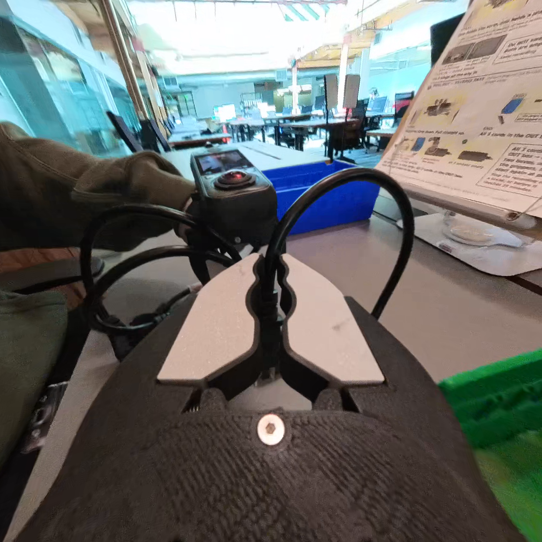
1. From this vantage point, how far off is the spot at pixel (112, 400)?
around 5.9 cm
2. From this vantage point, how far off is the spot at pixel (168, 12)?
around 466.2 cm
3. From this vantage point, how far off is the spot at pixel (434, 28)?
around 141.1 cm
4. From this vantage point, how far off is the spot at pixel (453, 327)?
around 27.2 cm
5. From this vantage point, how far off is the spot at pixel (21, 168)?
around 24.3 cm
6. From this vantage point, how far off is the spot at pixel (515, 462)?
around 16.7 cm
